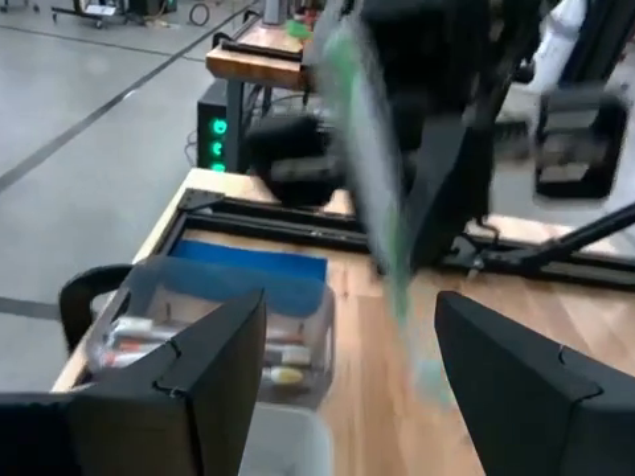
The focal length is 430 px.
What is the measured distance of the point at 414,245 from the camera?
0.18 meters

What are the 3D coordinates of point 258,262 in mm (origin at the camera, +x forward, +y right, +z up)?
(565, -77, -32)

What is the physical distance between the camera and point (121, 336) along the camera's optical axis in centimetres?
36.6

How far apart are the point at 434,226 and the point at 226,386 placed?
140 mm

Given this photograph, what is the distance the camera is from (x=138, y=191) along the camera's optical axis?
7.655 feet

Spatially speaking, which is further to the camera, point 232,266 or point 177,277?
point 232,266

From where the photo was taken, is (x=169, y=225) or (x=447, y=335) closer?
(x=447, y=335)

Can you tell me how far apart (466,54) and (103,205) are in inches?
89.27

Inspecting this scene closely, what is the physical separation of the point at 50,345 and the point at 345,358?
1.36 metres

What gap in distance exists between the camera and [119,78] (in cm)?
378.3

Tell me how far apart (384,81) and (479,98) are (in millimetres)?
53

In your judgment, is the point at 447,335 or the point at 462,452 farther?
the point at 462,452

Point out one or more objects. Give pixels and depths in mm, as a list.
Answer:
- toothbrush (373,198): 159 mm

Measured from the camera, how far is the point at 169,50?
4.82 m

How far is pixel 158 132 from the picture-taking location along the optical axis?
300.0 centimetres

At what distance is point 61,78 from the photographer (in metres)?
3.58

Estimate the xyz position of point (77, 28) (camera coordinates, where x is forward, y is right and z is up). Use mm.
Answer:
(4853, -2738, 2391)

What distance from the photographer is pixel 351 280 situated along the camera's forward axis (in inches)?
22.65
